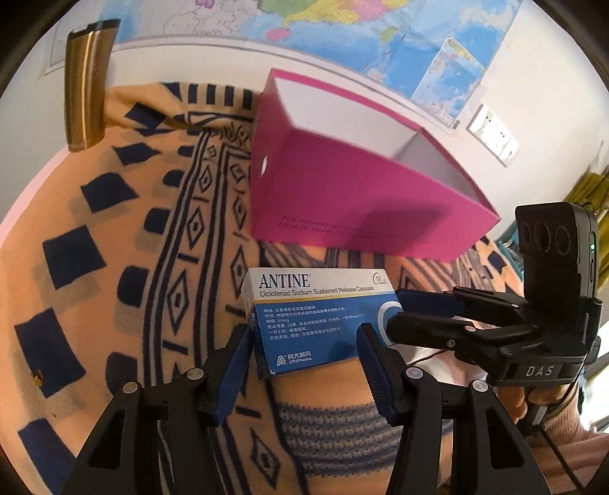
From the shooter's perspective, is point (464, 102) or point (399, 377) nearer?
point (399, 377)

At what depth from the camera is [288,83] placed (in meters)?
0.26

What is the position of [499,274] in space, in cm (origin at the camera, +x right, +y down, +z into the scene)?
(40.2, 1.4, 36.5)

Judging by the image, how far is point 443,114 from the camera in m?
0.36

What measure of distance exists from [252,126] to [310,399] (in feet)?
1.15

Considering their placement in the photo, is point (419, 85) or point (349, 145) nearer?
point (349, 145)

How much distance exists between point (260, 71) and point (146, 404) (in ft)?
1.42

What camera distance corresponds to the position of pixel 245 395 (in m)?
0.12

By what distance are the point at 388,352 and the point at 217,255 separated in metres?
0.14

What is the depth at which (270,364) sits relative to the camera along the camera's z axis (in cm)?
10.4

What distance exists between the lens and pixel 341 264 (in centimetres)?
21.8

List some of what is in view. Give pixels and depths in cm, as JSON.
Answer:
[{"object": "flat blue-and-white cardboard medicine box", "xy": [319, 316], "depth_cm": 12.9}, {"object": "open-topped magenta cardboard box", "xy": [365, 198], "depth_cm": 17.5}]

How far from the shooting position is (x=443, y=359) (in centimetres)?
15.9

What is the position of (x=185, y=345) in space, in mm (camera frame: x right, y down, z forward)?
(-75, 49, 127)

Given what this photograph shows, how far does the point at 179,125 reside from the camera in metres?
0.27

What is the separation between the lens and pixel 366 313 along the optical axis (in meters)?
0.14

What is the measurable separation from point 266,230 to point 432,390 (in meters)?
0.17

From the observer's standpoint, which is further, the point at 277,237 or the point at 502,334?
the point at 277,237
